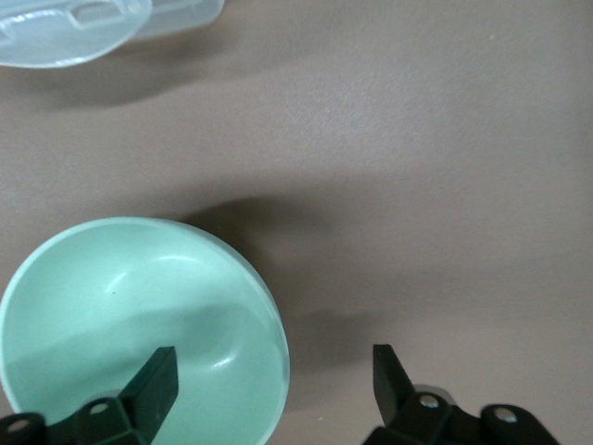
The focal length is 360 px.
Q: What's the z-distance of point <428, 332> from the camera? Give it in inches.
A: 8.3
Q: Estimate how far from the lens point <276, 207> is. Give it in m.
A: 0.202
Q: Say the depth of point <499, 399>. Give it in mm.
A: 217
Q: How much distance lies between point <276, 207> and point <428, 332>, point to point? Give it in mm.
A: 116
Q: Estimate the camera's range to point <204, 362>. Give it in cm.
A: 20.9
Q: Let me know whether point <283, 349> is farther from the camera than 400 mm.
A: Nope.
